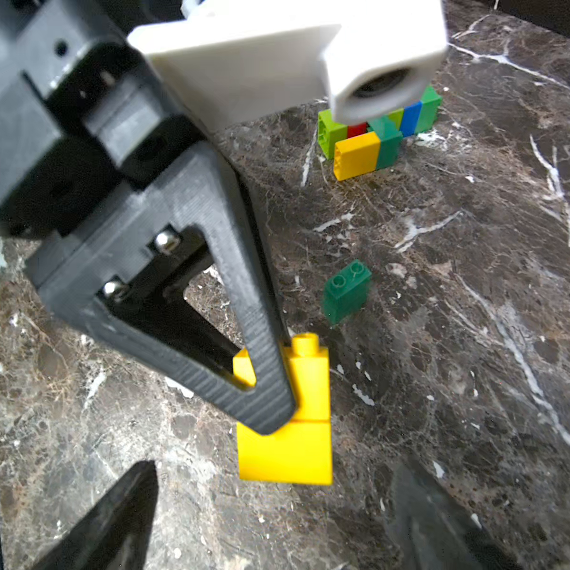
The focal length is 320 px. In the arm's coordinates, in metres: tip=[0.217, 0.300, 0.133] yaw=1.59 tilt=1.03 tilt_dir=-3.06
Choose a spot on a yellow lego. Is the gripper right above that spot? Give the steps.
Yellow lego: pixel (291, 444)
Going straight down, the gripper lands at: (275, 479)
Gap right in the image ≈ 0.006 m
Gap up in the image ≈ 0.009 m
Image right, in the arm's axes = (cos(yaw), sin(yaw)) = (cos(1.59), sin(1.59)) = (-0.019, 1.000)
Image up, in the arm's axes = (-sin(yaw), cos(yaw)) = (-1.000, -0.019)
Move = gap right · image right + gap up · image up = 0.006 · (-0.019, 1.000) + 0.009 · (-1.000, -0.019) = (-0.009, 0.006) m
New position = tip + move = (0.217, 0.300) + (-0.009, 0.006) = (0.208, 0.306) m
Distance to move = √((-0.009)² + 0.006²) = 0.011 m
Lined up (within 0.02 m)? 0.011 < 0.02, so yes
